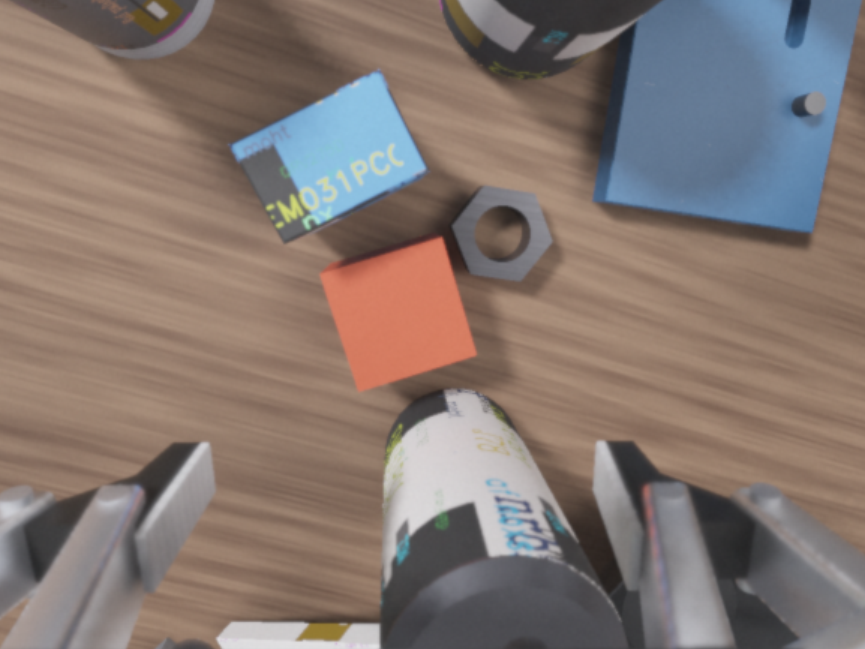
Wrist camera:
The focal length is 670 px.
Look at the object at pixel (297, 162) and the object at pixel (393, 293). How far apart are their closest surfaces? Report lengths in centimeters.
1.3 centimeters
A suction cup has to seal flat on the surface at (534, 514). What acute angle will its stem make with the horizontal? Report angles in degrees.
0 degrees
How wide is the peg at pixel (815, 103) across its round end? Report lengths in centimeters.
0.8 centimeters
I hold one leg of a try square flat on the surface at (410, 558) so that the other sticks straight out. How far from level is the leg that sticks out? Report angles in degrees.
0 degrees
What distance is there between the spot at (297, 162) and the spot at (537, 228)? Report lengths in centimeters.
9.5 centimeters
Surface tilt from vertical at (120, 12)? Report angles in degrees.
0 degrees
